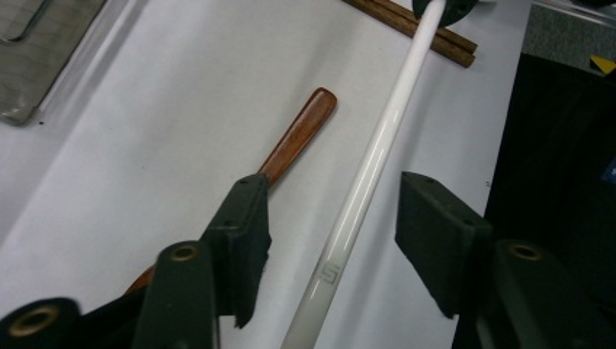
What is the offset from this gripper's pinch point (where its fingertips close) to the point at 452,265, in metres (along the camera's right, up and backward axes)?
(0.024, -0.014, 0.040)

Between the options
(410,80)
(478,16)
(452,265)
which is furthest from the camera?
(478,16)

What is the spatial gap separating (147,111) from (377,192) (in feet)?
0.47

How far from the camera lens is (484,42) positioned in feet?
0.69

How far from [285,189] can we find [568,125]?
0.23 metres

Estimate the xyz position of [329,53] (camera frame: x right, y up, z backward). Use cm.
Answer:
(1.4, 7.8, -20.2)

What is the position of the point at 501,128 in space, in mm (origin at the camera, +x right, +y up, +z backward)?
(120, 29, -194)

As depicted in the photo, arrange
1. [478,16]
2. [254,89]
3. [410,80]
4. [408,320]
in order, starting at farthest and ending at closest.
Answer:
[478,16] > [254,89] > [408,320] > [410,80]

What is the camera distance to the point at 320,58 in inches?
7.92

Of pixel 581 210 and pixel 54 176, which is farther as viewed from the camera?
pixel 581 210

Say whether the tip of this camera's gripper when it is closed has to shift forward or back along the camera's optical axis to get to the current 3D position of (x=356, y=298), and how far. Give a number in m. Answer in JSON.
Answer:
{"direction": "forward", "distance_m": 0.053}

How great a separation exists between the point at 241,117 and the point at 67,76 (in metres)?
0.11

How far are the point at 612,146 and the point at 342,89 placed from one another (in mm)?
197

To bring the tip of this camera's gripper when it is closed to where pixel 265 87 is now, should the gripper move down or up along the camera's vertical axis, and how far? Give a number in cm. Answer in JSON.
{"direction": "up", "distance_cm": 6.1}

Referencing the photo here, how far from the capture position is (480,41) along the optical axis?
20.9cm

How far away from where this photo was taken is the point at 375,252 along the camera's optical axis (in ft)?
0.57

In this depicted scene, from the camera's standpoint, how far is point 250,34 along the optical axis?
203mm

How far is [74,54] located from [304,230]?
0.18 m

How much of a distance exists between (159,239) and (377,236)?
0.391 ft

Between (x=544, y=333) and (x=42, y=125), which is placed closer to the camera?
(x=544, y=333)

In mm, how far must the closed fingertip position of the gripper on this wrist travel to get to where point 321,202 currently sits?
66

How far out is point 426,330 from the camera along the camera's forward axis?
164mm

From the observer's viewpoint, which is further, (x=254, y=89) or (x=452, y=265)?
(x=254, y=89)

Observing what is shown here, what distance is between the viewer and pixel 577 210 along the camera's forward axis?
211mm

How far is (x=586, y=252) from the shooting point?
19.9 centimetres

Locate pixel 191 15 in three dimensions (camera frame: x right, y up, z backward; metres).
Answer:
(-0.076, 0.104, -0.205)

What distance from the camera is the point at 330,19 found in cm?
20.9
